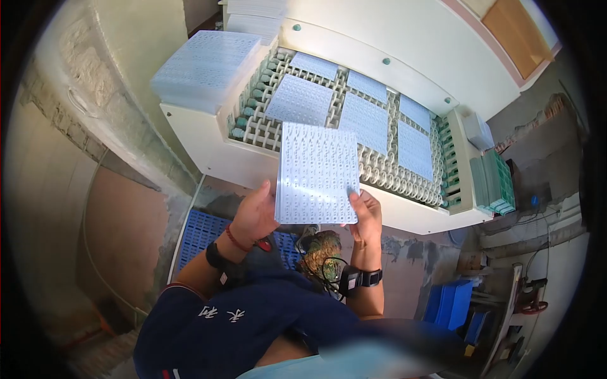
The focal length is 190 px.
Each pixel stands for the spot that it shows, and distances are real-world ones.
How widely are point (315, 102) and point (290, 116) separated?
89 mm

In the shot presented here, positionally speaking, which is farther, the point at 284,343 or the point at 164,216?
the point at 164,216

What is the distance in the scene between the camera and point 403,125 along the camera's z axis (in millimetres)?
538

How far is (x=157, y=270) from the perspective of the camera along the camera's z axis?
38.83 inches

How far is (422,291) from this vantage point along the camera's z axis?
1327mm

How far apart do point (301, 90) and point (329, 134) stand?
0.221 meters

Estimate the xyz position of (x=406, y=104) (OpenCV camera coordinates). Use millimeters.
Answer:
(398, -287, 590)

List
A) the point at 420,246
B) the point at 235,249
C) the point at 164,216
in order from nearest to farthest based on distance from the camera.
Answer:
1. the point at 235,249
2. the point at 164,216
3. the point at 420,246

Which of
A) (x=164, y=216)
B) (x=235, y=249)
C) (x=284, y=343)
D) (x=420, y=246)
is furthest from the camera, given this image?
(x=420, y=246)

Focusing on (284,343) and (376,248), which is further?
(376,248)

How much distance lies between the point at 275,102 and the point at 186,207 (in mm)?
1041

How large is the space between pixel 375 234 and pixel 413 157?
31.9cm

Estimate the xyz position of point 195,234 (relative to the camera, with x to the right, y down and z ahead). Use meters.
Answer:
(-0.675, 0.338, 1.112)

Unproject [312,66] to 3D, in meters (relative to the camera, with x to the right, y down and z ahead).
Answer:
(0.045, -0.375, 0.543)

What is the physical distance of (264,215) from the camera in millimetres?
338

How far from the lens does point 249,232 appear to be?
12.58 inches

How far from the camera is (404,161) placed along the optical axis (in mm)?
495

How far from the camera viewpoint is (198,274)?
0.319 meters

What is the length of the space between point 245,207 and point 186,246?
107.8cm

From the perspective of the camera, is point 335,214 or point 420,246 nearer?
point 335,214

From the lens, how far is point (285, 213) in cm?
30.8

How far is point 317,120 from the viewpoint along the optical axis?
0.469 meters

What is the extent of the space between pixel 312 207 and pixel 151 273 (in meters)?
1.357
